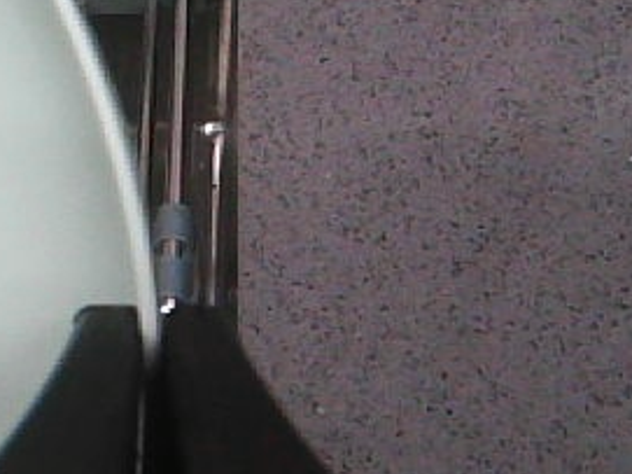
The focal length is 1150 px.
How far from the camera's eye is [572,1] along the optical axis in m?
0.45

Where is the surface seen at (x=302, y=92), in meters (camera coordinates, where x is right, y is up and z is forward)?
(-0.005, 0.054, 0.433)

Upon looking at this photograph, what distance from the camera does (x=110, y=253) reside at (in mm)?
128

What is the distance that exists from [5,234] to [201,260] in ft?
0.90

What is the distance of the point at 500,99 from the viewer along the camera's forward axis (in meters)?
0.43

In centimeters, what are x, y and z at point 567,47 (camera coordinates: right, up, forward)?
(9.3, 7.1, 44.1)

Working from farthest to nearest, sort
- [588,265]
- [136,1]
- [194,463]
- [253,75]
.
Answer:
[136,1], [253,75], [588,265], [194,463]

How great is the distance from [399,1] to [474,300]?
0.12 meters

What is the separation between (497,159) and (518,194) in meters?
0.01

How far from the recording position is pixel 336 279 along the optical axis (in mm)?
401

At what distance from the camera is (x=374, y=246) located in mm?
406

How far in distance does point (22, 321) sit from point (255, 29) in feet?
1.05

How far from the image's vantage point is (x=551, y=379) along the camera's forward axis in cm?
38.6

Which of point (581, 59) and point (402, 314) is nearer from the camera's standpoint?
point (402, 314)

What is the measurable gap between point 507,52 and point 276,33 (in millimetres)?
86

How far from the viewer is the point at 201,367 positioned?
4.03 inches

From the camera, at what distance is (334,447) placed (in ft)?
1.24

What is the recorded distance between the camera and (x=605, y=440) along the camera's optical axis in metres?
0.38

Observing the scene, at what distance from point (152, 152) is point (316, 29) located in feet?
0.26

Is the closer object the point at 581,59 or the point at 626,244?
the point at 626,244

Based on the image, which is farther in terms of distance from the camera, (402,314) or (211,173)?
(211,173)

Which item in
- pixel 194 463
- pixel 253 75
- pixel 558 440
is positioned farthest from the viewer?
pixel 253 75

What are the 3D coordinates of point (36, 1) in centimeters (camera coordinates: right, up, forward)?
(-3.1, 2.6, 12.6)
